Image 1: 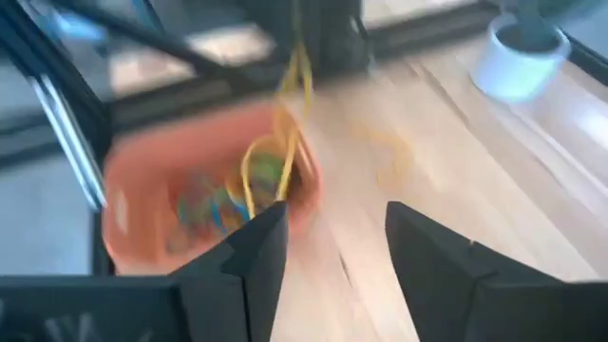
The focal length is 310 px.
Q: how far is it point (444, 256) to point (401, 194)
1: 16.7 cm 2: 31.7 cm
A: 2
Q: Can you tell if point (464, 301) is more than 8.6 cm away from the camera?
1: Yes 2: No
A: 2
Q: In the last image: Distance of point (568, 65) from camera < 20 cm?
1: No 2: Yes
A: 1
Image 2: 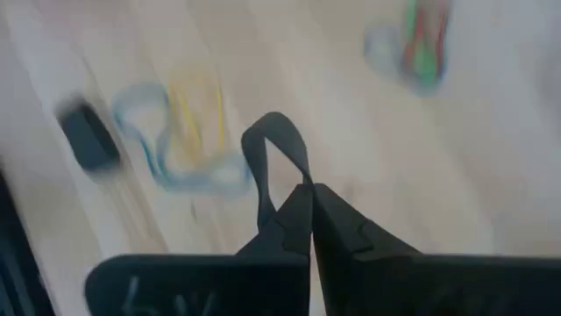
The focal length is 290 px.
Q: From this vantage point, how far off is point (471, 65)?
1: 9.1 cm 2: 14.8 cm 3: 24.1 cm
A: 3
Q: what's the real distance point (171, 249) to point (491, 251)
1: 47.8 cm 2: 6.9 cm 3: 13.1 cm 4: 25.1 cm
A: 4
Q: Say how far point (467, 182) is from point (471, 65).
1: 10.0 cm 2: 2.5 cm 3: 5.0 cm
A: 1
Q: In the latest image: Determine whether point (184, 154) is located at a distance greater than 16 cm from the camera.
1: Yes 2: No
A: 1
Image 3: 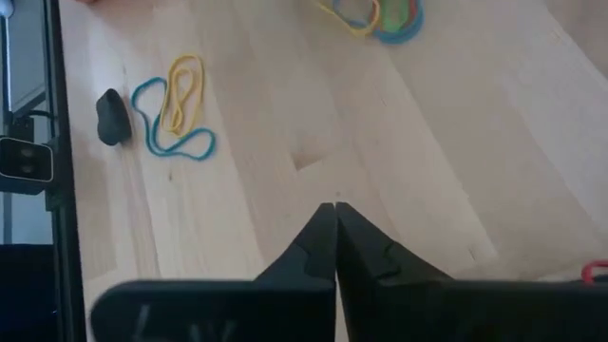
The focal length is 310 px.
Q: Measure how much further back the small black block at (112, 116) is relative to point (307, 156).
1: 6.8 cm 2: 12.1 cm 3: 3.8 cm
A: 1
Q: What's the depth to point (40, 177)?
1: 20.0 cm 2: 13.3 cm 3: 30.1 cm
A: 3
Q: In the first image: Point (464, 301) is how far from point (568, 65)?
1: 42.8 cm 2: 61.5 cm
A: 2
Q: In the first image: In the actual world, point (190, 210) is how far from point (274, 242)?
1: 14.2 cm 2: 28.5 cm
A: 2
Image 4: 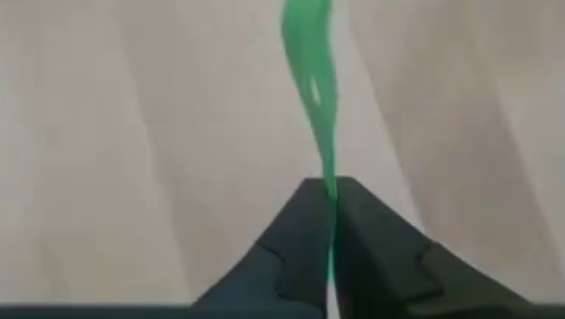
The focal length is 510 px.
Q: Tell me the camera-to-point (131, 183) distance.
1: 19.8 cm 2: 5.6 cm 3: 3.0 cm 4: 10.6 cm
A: 1
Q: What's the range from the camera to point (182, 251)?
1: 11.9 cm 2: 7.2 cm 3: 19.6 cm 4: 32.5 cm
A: 3
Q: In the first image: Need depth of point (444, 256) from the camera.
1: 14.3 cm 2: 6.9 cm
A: 2
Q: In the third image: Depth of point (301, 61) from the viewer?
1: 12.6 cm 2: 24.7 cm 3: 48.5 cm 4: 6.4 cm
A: 2
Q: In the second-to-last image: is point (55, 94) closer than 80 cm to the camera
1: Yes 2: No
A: 1
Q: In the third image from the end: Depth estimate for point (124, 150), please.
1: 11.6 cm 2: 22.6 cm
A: 2
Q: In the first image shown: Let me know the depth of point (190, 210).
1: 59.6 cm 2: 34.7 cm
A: 2
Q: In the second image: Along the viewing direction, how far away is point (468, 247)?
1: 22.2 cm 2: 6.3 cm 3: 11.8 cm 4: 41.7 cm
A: 1
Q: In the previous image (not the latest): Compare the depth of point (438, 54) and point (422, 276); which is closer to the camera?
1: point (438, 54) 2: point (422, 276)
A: 2
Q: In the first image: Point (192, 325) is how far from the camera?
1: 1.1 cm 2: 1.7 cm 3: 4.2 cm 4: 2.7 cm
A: 3
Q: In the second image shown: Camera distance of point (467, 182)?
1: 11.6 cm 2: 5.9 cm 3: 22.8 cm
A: 3
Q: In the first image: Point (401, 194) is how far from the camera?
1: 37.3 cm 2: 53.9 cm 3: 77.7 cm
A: 1
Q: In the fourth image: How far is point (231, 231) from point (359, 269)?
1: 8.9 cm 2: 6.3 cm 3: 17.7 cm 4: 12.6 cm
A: 4
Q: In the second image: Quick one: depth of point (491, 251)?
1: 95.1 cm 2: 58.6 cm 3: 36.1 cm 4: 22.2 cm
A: 4
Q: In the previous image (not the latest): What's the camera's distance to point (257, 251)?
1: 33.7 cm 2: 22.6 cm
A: 2
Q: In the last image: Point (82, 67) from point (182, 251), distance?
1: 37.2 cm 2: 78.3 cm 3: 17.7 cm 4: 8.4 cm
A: 4
